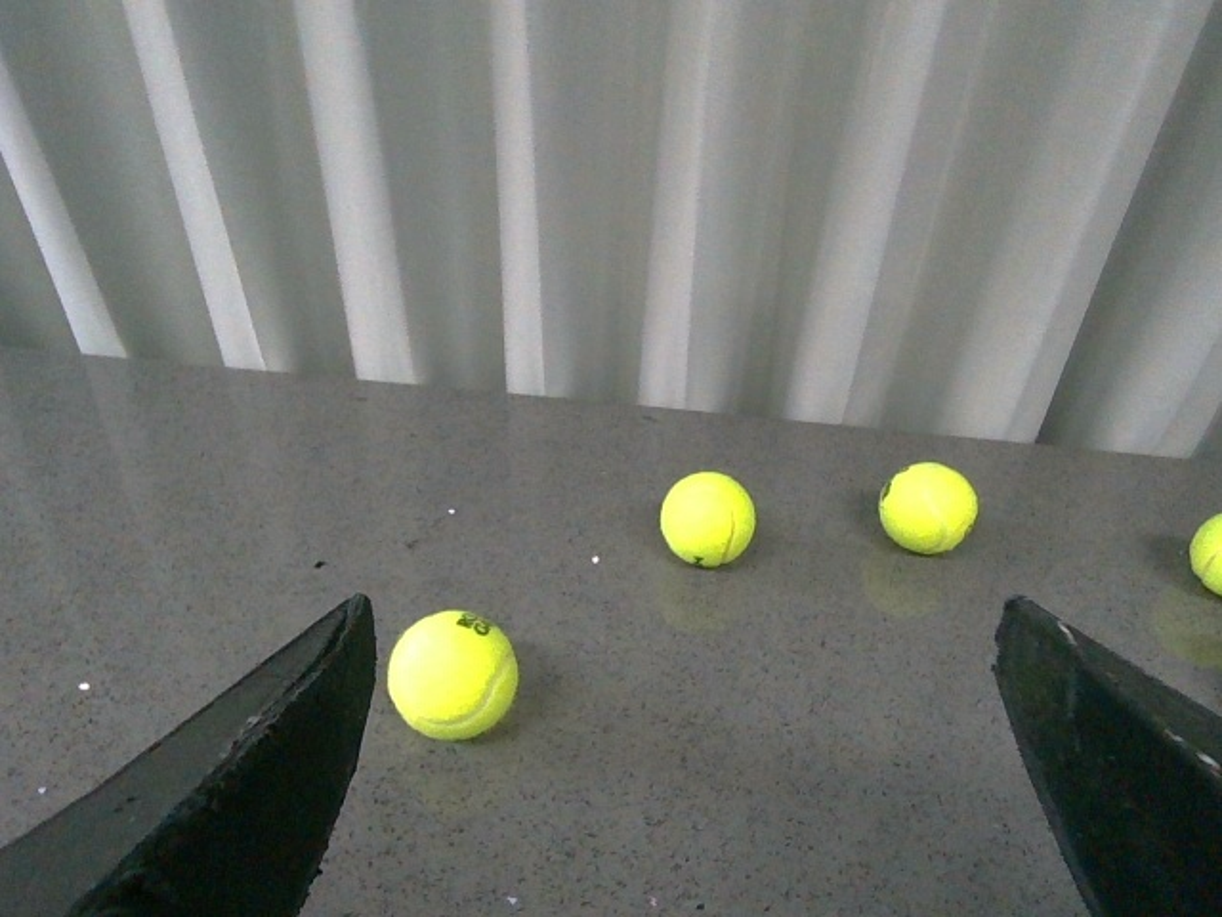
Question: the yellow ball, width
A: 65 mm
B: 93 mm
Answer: A: 65 mm

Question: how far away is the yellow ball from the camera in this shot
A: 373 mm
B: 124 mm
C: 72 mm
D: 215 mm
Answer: A: 373 mm

